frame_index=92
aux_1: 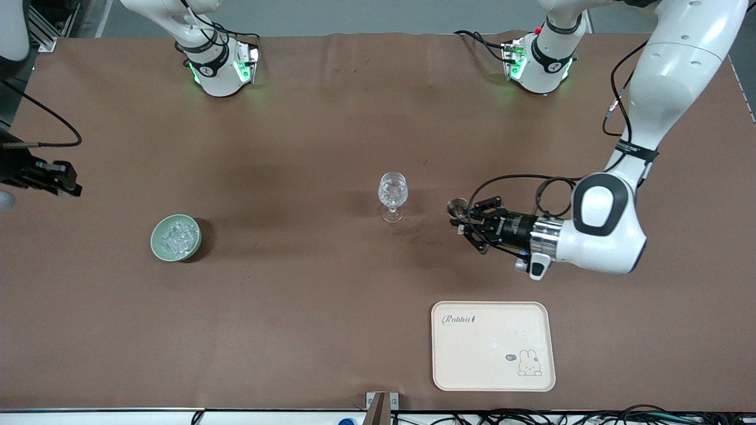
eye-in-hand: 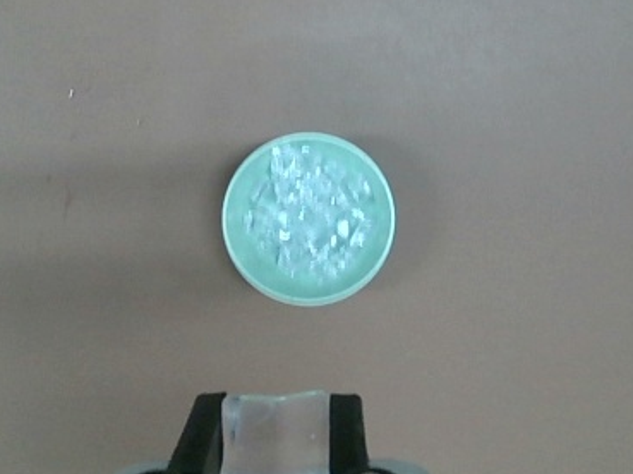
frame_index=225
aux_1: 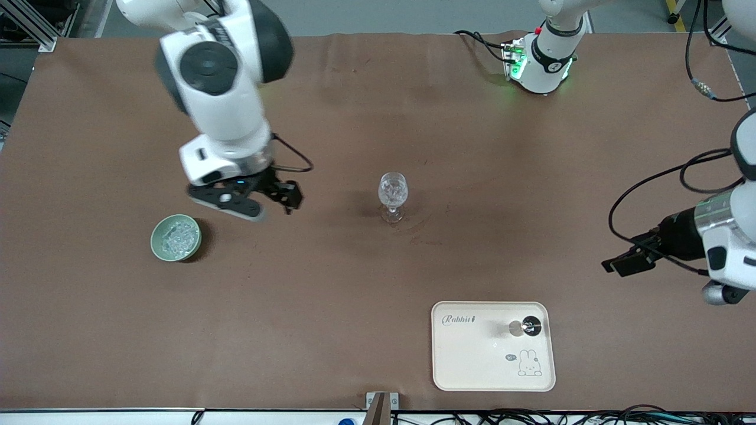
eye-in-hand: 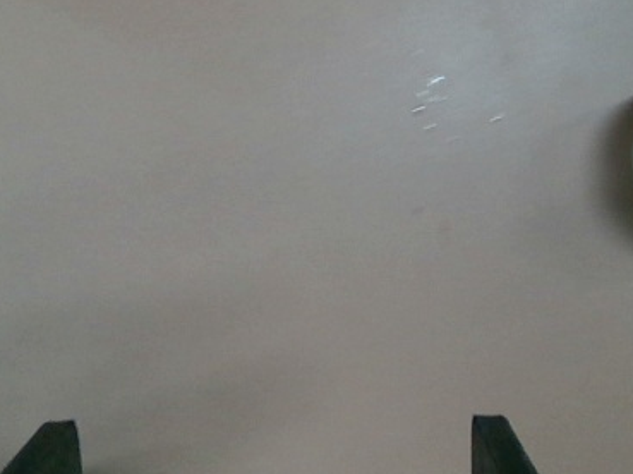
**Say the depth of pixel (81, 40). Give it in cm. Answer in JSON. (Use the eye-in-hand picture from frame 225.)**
{"estimate_cm": 48.6}

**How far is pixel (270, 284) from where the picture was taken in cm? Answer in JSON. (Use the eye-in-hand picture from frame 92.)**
{"estimate_cm": 53.7}

